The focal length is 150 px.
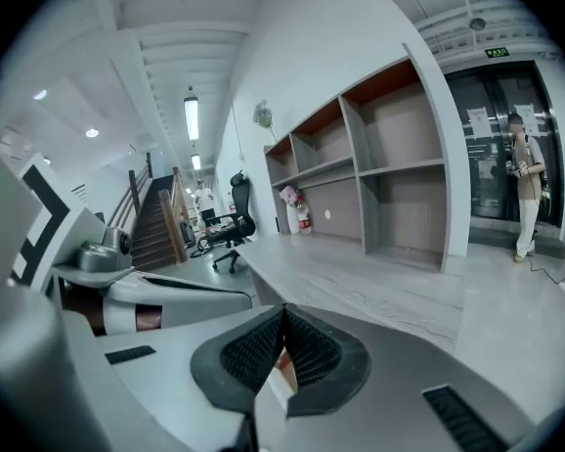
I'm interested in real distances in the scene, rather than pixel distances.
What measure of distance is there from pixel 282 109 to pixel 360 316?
1.163m

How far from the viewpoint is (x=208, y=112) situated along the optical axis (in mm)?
2217

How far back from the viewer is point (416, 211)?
1.291ft

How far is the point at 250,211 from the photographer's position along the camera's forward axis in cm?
204.0

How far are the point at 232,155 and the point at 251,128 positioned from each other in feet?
3.212

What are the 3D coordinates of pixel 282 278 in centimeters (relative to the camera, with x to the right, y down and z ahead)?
(-0.2, 16.6, 45.1)

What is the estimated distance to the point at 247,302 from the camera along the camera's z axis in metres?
0.111

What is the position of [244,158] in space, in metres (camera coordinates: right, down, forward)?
(-0.467, -0.836, 1.731)

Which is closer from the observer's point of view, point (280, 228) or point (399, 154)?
point (399, 154)

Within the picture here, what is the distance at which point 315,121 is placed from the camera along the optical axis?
567mm

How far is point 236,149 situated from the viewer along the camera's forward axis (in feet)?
6.417

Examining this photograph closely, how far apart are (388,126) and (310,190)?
1.706 ft

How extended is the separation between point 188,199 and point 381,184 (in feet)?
14.232

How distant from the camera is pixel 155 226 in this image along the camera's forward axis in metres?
2.614

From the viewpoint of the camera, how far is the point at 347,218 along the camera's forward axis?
67.4cm

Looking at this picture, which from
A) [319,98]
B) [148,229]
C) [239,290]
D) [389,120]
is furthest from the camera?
[148,229]

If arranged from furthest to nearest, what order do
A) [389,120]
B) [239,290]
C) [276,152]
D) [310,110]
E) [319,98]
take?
[239,290] → [276,152] → [310,110] → [319,98] → [389,120]

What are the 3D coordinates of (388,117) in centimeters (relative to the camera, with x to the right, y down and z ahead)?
(36.4, -37.9, 38.1)

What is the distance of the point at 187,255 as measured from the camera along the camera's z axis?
2429 mm

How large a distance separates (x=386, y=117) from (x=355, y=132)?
14.1 cm

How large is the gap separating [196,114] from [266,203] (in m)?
1.949

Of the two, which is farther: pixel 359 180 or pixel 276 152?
pixel 276 152
